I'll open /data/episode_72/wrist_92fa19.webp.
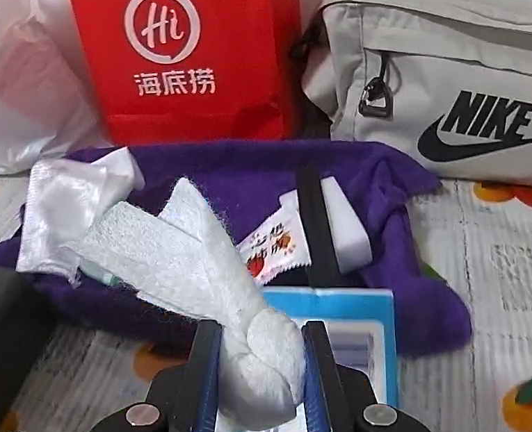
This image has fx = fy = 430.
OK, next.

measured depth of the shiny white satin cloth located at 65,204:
35 centimeters.
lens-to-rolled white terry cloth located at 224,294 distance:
12 centimeters.
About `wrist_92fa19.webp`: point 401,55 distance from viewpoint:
36 centimeters.
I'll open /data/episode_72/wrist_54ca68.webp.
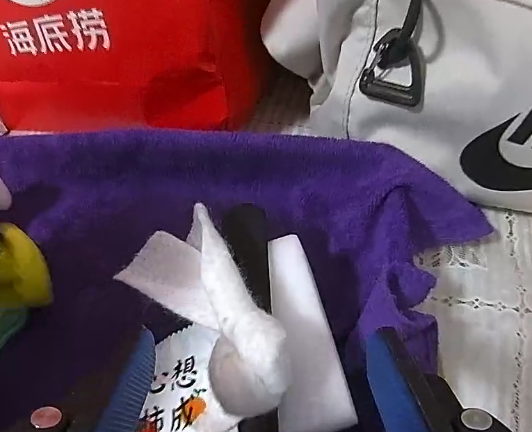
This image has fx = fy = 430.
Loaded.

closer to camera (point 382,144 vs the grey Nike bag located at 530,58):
The grey Nike bag located at 530,58.
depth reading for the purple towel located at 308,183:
23 centimeters.
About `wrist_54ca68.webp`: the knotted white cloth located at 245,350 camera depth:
13 centimeters.
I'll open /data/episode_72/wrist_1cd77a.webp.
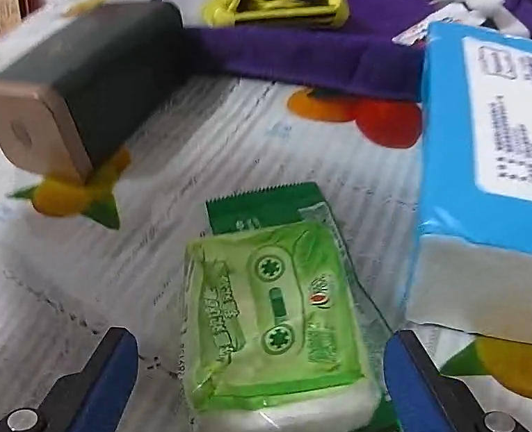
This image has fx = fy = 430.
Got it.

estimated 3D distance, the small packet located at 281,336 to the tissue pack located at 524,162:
10 centimeters.
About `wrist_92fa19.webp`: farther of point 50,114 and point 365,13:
Point 50,114.
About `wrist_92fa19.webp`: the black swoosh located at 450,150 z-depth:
38 centimeters.
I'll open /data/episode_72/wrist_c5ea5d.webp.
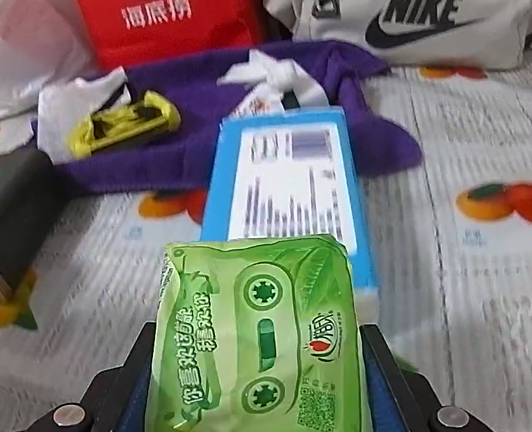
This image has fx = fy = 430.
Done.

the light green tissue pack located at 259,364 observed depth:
10 centimeters.
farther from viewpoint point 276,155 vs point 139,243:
Point 139,243.
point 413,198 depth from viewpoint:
30 centimeters.
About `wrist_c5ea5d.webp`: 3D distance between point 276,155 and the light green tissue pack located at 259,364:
18 centimeters.
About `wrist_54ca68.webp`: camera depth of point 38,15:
22 centimeters.
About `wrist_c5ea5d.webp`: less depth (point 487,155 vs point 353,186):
Point 353,186.
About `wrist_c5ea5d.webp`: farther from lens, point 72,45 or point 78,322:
Point 72,45.
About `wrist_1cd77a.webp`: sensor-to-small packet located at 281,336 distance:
12 centimeters.
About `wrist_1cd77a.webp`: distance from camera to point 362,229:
19 centimeters.
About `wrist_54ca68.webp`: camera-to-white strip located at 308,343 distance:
15 centimeters.
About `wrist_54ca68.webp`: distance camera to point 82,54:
24 centimeters.
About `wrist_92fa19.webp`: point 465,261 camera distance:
32 centimeters.
